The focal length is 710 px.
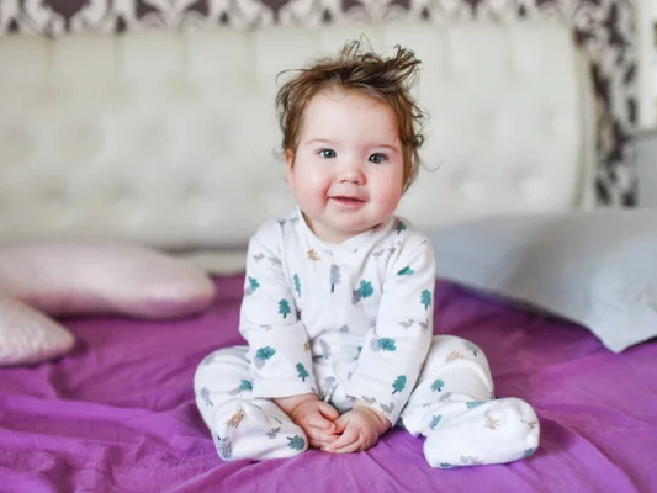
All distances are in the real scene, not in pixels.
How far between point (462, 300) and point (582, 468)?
0.90 m

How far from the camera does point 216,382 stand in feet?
3.54

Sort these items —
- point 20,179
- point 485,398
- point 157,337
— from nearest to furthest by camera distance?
point 485,398 < point 157,337 < point 20,179

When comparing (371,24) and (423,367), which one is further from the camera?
(371,24)

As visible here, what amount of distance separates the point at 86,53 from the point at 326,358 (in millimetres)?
1428

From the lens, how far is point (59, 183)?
2.10 m

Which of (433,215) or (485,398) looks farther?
(433,215)

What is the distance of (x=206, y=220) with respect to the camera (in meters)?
2.15

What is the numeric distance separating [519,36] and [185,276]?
1.28 metres

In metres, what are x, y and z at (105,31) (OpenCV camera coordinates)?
(-0.70, -0.68, 2.25)

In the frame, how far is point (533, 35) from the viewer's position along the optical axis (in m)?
2.19

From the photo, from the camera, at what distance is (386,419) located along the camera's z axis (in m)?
0.99

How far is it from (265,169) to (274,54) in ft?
1.13

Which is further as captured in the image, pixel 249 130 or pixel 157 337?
pixel 249 130

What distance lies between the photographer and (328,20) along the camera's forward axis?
2.35 meters

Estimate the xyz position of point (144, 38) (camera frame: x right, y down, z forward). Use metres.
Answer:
(-0.55, -0.62, 2.14)

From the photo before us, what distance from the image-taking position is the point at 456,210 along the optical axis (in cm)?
219

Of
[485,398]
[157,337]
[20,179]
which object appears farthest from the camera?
[20,179]

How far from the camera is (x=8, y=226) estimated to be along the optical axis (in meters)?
2.11

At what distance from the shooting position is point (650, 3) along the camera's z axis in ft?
7.96

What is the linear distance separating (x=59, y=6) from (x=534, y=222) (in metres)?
1.63

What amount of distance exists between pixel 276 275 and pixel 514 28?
1.46 meters

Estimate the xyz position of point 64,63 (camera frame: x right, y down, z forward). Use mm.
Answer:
(-774, -537, 2102)
